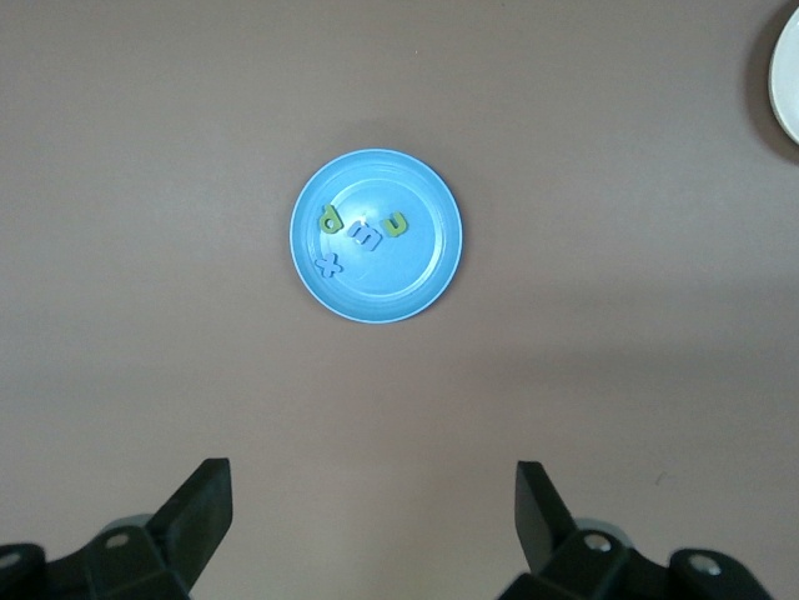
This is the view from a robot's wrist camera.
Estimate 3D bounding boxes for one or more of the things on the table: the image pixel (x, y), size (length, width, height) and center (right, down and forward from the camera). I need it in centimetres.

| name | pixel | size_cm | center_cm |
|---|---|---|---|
| blue plate | [376, 234] | [19.6, 19.5, 1.8] | [-2.8, -7.4, 57.6] |

